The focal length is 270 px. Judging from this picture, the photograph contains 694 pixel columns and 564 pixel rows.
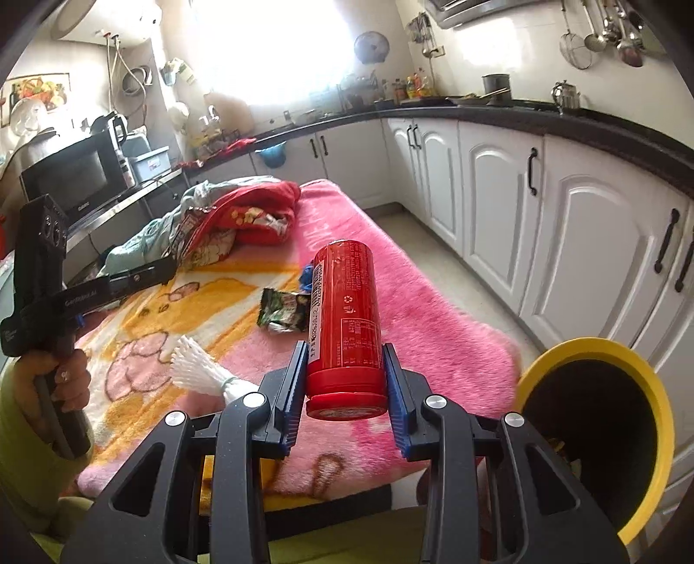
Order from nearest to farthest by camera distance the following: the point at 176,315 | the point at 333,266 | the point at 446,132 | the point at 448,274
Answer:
the point at 333,266 → the point at 176,315 → the point at 446,132 → the point at 448,274

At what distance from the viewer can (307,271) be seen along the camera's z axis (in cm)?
35.2

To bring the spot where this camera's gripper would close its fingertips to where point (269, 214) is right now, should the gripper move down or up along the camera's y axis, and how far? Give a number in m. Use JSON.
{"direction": "up", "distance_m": 0.170}

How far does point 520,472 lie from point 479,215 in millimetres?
981

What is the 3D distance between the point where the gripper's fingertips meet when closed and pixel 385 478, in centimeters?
12.3

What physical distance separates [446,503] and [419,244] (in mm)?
1480

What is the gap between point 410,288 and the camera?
0.320 metres

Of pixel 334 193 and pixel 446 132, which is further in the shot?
pixel 446 132

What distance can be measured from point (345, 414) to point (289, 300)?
230 millimetres

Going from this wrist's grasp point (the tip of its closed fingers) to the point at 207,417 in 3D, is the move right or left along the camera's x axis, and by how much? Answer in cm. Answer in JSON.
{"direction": "left", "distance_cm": 4.8}

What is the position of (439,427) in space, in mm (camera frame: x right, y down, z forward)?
(29, 44, 70)

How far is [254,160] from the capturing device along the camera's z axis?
1436mm

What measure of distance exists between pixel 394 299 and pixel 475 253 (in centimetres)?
84.1

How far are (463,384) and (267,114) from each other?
224.2 cm

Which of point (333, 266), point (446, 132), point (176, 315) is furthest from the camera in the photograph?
point (446, 132)

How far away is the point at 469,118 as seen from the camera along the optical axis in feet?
2.171

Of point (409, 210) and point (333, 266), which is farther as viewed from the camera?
point (409, 210)

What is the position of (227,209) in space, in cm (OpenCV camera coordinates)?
(-23.4, -15.0, 47.8)

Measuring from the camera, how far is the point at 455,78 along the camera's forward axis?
127.0 cm

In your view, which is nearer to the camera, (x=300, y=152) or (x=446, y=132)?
(x=446, y=132)

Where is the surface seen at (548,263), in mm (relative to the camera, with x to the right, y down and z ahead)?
(552, -58, 566)

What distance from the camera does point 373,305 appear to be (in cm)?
12.4

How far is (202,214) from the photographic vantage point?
0.677 ft

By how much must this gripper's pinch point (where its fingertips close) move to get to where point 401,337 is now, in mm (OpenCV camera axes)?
(57, 17, 136)

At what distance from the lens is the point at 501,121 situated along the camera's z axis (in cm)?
53.0

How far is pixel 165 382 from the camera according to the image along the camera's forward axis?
0.270 metres

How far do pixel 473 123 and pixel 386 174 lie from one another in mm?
1012
